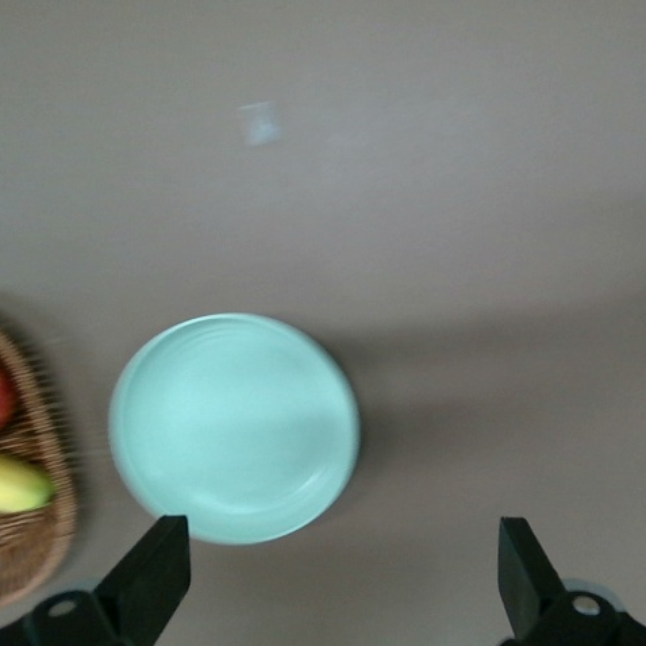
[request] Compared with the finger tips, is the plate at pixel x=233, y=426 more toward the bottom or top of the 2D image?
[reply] The plate at pixel x=233, y=426 is closer to the top edge than the finger tips.
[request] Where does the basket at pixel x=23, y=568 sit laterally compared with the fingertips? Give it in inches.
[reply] About 11.7 inches to the left, I think.
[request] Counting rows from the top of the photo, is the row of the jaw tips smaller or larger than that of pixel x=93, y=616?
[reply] The row number is smaller for the jaw tips.
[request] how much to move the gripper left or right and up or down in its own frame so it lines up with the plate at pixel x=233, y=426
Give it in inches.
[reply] Move the gripper 4.5 inches to the left and 1.8 inches down.
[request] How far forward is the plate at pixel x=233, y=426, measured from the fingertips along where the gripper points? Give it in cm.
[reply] The plate at pixel x=233, y=426: 28.0 centimeters.
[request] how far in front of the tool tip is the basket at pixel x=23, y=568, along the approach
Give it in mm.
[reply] 270 millimeters in the pointing direction.
